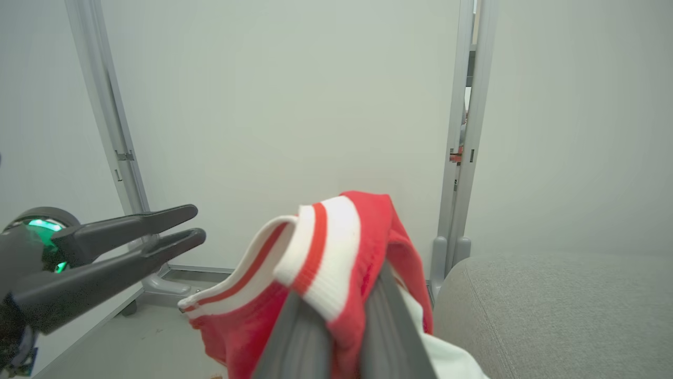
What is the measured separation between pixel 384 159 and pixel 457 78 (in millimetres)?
269

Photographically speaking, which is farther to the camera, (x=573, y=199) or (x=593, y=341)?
(x=573, y=199)

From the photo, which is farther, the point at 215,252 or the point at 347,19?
the point at 215,252

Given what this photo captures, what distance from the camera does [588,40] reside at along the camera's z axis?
0.566 metres

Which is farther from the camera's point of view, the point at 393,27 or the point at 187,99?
the point at 187,99

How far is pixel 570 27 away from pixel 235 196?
0.978 m

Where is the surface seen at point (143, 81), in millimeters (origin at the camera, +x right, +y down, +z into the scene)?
(-567, -315, 741)

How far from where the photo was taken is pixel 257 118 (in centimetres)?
73.2

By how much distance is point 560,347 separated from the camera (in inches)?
11.14

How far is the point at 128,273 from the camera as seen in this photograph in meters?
0.129

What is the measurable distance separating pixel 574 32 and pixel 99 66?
120.7 centimetres

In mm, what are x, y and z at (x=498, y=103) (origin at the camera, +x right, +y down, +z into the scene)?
(406, -211, 636)

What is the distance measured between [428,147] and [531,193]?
309 millimetres

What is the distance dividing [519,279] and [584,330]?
0.358 ft

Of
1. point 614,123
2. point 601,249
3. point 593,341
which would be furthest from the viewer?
point 601,249

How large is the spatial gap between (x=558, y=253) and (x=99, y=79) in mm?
1162

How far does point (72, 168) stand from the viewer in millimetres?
609

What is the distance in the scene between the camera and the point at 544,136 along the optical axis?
641mm

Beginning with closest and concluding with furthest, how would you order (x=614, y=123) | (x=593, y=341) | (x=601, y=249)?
(x=593, y=341) → (x=614, y=123) → (x=601, y=249)

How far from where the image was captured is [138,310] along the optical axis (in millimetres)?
833

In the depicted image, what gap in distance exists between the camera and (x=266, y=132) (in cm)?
74.1

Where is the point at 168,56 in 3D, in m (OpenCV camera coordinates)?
(-0.471, -0.371, 0.709)

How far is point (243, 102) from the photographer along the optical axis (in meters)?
0.724
